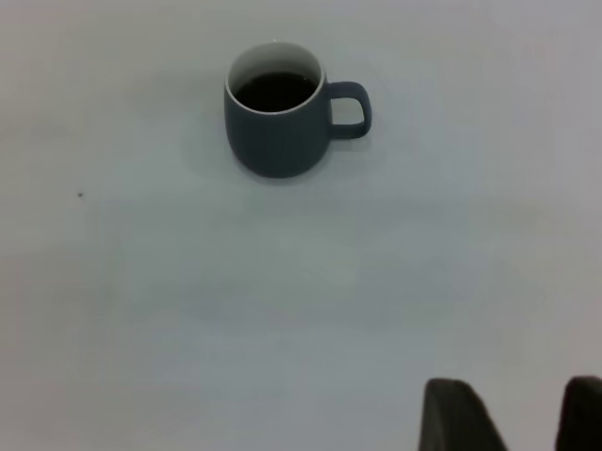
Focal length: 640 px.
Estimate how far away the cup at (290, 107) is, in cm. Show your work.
True span ~ 11.1 cm
Edges: (254, 47), (321, 157)
Span in the image = sqrt((321 - 254)**2 + (157 - 47)**2) = 129 px
Distance from the camera = focal length * true span / span in the image = 640 * 11.1 / 129 = 55.1 cm
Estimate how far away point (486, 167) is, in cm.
57.8
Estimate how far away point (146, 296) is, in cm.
53.1
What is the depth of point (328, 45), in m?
0.66
